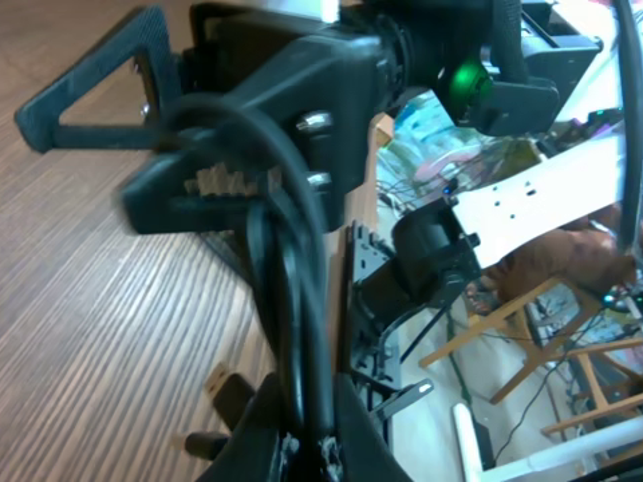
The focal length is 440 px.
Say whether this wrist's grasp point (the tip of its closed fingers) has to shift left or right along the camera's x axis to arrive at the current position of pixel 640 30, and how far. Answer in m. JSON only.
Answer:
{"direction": "right", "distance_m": 0.199}

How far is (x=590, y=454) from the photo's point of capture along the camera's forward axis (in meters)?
1.470

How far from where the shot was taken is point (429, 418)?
1667mm

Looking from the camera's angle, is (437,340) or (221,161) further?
(437,340)

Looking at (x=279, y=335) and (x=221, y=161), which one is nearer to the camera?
(x=279, y=335)

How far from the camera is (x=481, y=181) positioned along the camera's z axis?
2.529 metres

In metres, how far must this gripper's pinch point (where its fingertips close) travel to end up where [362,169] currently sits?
0.087

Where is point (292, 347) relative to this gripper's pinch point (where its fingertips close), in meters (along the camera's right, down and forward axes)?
(-0.002, -0.014, -0.012)

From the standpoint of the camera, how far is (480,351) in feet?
7.167

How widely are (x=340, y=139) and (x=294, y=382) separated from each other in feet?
0.283

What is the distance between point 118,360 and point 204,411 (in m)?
0.075

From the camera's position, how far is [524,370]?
6.685 ft

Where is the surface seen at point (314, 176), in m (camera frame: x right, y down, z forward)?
(-0.003, -0.022, 0.147)

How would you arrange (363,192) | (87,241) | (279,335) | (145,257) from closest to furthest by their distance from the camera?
1. (279,335)
2. (87,241)
3. (145,257)
4. (363,192)

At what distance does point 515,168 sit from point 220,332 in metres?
2.356

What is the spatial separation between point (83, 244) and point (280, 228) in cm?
32.1

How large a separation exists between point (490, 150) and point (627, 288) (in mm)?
1259

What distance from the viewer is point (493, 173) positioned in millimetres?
2494

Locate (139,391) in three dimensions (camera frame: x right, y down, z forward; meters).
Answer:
(-0.132, 0.110, 0.311)

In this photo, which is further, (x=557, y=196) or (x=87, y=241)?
(x=557, y=196)

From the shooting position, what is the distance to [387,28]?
0.206 metres

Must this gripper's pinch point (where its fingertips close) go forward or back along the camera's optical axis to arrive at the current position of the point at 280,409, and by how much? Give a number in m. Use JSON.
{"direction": "back", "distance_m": 0.017}

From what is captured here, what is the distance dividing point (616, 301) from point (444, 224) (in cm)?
125.6

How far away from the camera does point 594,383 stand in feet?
6.950

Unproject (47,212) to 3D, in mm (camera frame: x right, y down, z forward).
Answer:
(-226, -24, 350)

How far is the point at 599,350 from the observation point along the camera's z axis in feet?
7.279

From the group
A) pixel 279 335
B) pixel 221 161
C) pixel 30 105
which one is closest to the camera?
pixel 279 335
